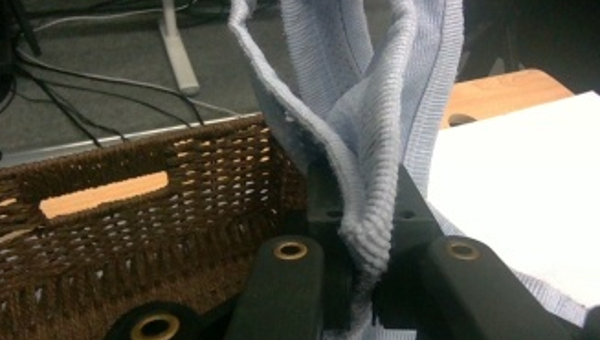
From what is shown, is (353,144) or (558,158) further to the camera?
(558,158)

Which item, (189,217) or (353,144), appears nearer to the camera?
(353,144)

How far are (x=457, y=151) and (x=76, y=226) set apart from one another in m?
0.401

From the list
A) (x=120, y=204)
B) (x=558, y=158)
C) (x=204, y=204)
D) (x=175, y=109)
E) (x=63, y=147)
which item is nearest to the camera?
(x=120, y=204)

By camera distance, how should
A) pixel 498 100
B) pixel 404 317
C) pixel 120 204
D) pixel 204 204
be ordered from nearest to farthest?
pixel 404 317 < pixel 120 204 < pixel 204 204 < pixel 498 100

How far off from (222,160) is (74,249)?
0.411 ft

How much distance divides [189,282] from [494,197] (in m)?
0.327

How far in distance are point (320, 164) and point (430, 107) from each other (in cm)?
5.4

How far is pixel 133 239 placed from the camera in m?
0.317

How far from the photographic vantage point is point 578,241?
401mm

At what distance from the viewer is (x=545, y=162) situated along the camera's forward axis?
1.576 feet

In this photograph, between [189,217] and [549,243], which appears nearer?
[189,217]

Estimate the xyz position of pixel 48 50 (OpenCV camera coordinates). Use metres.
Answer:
(-0.950, -0.451, 1.541)

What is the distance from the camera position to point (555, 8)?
3.970ft

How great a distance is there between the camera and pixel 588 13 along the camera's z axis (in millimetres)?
1060

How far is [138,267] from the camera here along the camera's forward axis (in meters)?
0.323

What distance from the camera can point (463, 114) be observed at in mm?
557

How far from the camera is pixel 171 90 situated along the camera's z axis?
1.466m

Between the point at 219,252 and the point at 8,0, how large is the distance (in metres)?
1.477

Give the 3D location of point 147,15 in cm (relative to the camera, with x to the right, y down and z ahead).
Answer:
(-67.1, -68.0, 178.8)

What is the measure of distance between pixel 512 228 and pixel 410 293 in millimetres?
378

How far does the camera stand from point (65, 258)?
0.298m

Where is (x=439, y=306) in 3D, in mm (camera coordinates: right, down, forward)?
(23, 23, 66)
